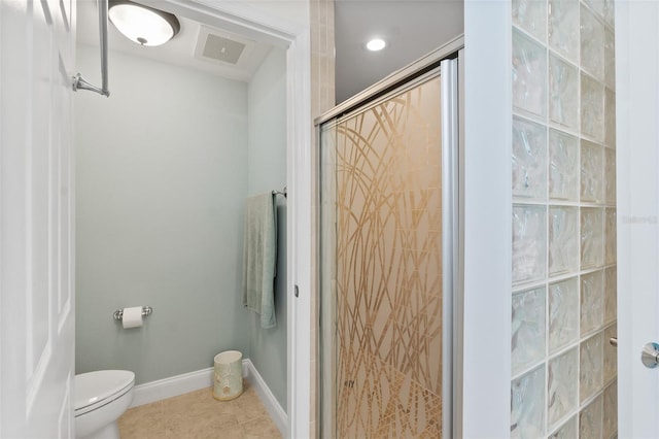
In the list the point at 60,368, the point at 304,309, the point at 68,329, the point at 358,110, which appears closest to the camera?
the point at 60,368

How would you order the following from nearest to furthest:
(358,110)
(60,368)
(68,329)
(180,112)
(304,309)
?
(60,368), (68,329), (358,110), (304,309), (180,112)

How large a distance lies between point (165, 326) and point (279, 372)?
3.05 ft

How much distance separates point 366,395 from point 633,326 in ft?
2.83

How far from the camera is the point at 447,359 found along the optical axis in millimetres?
818

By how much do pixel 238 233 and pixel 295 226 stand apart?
1.11 meters

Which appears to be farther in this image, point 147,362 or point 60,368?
point 147,362

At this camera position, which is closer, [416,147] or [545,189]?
[545,189]

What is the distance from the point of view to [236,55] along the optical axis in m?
2.05

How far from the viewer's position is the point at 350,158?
1.25 m

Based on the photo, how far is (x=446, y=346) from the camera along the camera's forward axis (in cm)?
82

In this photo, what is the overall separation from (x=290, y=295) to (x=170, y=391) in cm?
141

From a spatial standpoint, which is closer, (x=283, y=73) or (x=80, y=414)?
(x=80, y=414)

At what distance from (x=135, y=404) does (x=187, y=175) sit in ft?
5.17

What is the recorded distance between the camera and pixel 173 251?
2.20 meters

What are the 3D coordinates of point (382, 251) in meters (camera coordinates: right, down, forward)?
(0.19, 0.11, 1.08)

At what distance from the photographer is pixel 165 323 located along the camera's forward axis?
7.12 feet

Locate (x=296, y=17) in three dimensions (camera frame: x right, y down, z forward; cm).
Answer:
(-15, -92, 140)

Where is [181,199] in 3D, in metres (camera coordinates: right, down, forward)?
(-1.07, -0.15, 2.23)

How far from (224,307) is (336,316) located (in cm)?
132

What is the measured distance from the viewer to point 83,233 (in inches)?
76.0

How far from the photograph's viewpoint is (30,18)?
394 millimetres

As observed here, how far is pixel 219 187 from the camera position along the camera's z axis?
235cm
